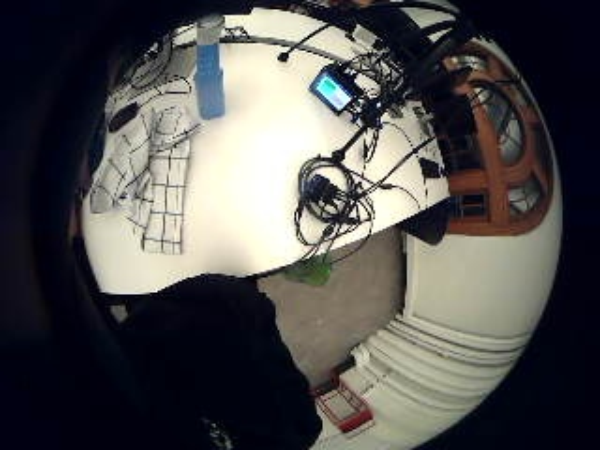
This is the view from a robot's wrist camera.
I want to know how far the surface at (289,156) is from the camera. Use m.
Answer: 0.307 m
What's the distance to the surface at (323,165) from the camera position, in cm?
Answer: 33.3 cm
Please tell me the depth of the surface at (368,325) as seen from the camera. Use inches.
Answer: 52.2 in
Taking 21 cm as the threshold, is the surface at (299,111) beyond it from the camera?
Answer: Yes
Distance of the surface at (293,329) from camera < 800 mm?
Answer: No
